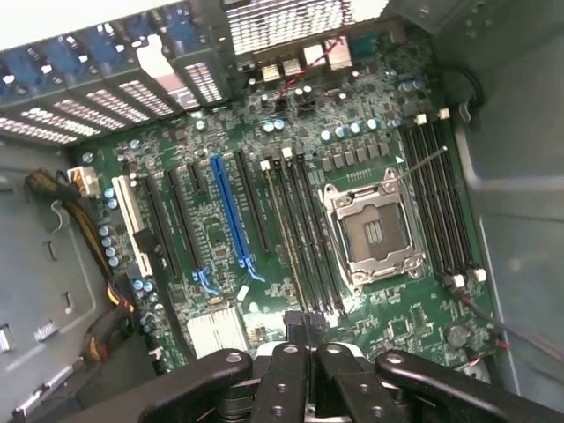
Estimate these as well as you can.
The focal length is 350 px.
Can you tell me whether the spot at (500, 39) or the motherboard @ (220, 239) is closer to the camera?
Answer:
I'd say the spot at (500, 39).
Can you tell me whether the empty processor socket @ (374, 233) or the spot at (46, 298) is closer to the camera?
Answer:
I'd say the spot at (46, 298).
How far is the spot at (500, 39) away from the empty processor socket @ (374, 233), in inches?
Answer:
About 6.6in, straight-line.
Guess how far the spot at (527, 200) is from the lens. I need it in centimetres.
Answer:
The depth is 24.5cm.
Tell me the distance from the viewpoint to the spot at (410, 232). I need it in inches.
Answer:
Estimated at 12.1in.
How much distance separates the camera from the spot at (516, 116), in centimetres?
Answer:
Roughly 23.7cm.
